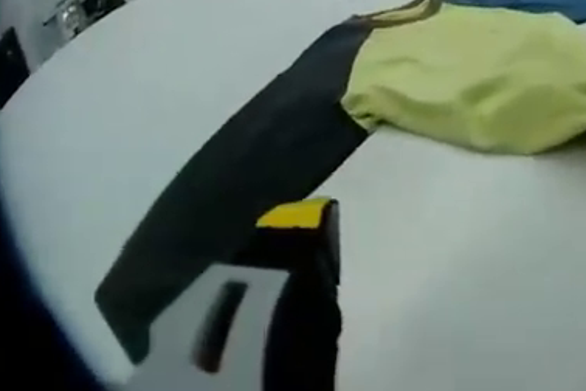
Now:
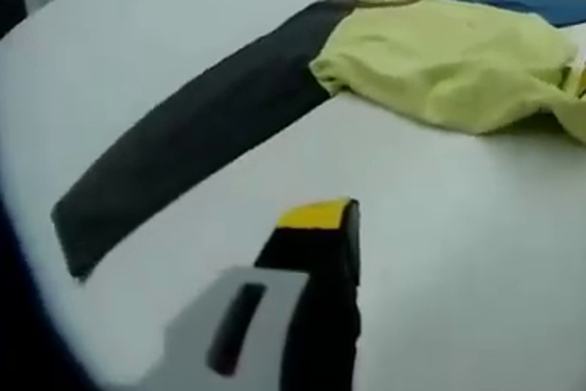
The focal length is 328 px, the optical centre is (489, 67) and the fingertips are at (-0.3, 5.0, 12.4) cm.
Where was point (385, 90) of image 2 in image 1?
[425, 118]
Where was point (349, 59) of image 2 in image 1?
[381, 90]
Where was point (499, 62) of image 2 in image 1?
[538, 73]
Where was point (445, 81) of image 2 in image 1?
[486, 100]
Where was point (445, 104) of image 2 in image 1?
[490, 125]
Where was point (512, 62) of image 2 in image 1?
[551, 72]
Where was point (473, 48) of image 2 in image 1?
[505, 59]
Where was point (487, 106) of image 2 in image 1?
[535, 122]
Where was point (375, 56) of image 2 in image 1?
[408, 82]
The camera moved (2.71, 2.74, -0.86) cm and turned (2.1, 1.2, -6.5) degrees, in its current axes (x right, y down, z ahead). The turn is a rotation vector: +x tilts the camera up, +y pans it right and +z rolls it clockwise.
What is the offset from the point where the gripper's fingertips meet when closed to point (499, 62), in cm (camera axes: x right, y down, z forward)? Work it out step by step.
In image 1: (538, 73)
Lens distortion: small
With the camera's turn undone = (538, 73) rotated by (-2.1, -1.2, 6.5) degrees = (529, 90)
Parallax in x = 529 - 499 = 30 px
Pixels from centre = 529 - 489 = 40 px
Depth = (focal length * move right - pixels from centre * move ahead) / parallax = (328 * 2.71 - 40 * (-0.86)) / 30 = (888.88 - (-34.4)) / 30 = 923.28 / 30 = 30.8 cm
Right of the camera = (x - centre x) * depth / focal length = (499 - 489) * 30.8 / 328 = 0.9 cm
Down from the camera = (y - centre y) * depth / focal length = (62 - 67) * 30.8 / 328 = -0.5 cm
Offset = (right, down, depth) - fingertips = (0.9, -0.5, 30.8) - (-0.3, 5.0, 12.4) = (1.2, -5.5, 18.4) cm
Between the fingers? no
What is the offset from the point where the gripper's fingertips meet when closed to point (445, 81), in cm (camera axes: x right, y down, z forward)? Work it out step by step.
In image 1: (486, 100)
Lens distortion: small
With the camera's turn undone = (486, 100) rotated by (-2.1, -1.2, 6.5) degrees = (475, 111)
Parallax in x = 475 - 445 = 30 px
Pixels from centre = 475 - 489 = -14 px
Depth = (focal length * move right - pixels from centre * move ahead) / parallax = (328 * 2.71 - (-14) * (-0.86)) / 30 = (888.88 - 12.04) / 30 = 876.84 / 30 = 29.2 cm
Right of the camera = (x - centre x) * depth / focal length = (445 - 489) * 29.2 / 328 = -3.9 cm
Down from the camera = (y - centre y) * depth / focal length = (81 - 67) * 29.2 / 328 = 1.2 cm
Offset = (right, down, depth) - fingertips = (-3.9, 1.2, 29.2) - (-0.3, 5.0, 12.4) = (-3.6, -3.8, 16.8) cm
Between the fingers? no
